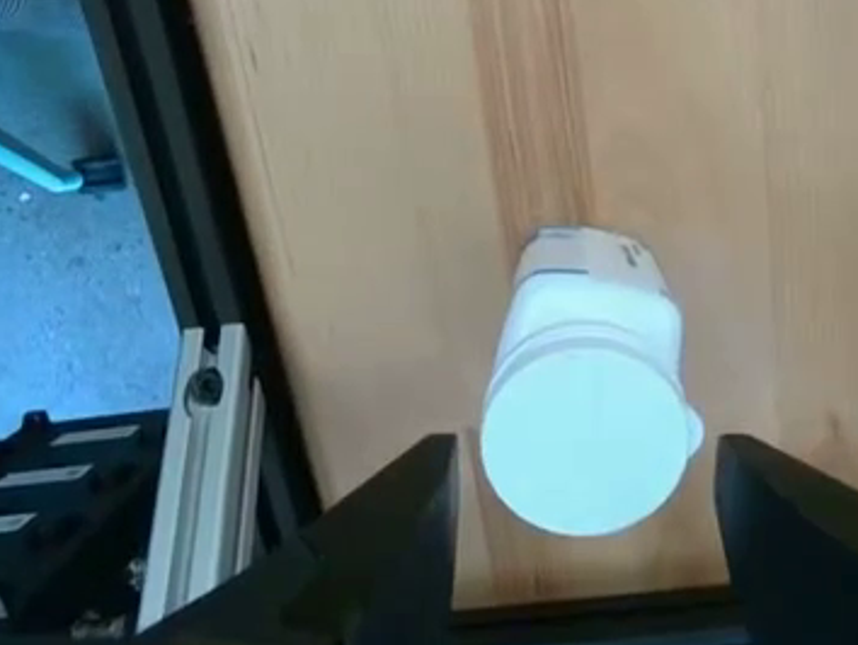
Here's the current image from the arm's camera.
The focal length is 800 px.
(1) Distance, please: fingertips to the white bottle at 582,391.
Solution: Roughly 33 millimetres
